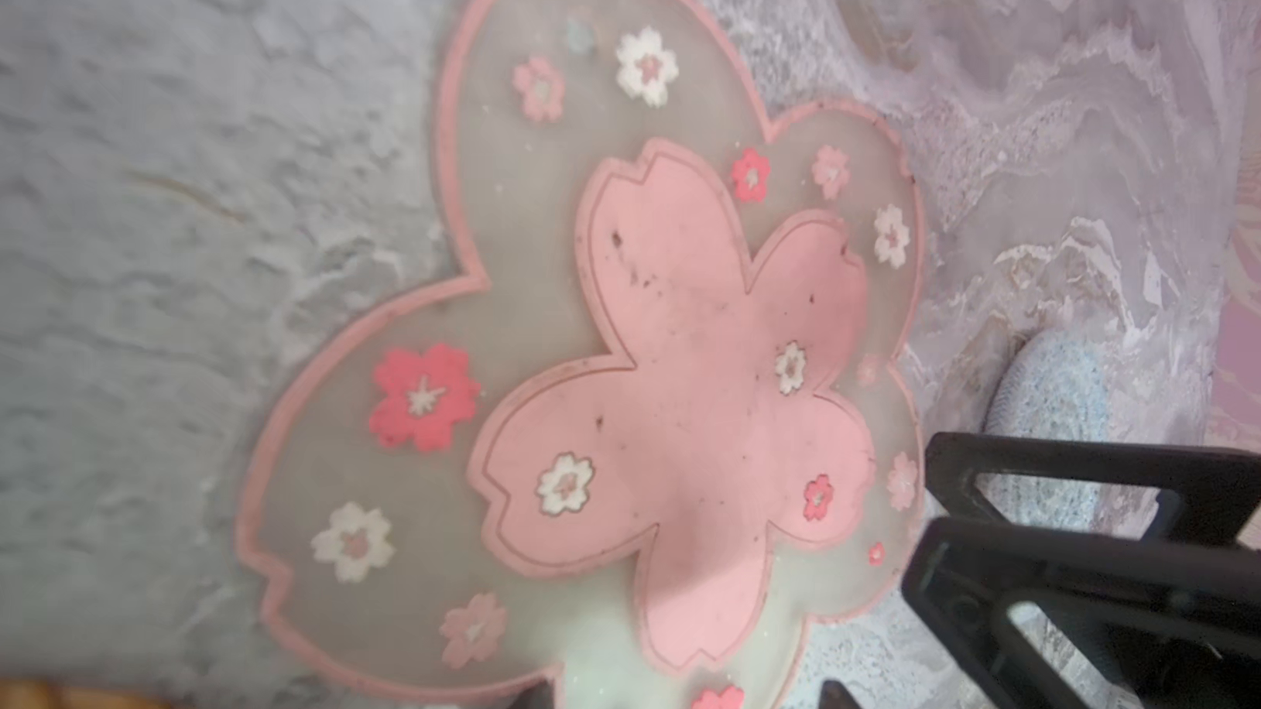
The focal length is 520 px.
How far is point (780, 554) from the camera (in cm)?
12.9
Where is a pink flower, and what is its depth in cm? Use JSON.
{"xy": [719, 708], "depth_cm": 12.4}
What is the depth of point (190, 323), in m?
0.064
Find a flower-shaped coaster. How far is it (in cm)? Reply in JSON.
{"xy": [585, 470], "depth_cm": 9.6}
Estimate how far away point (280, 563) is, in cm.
7.2
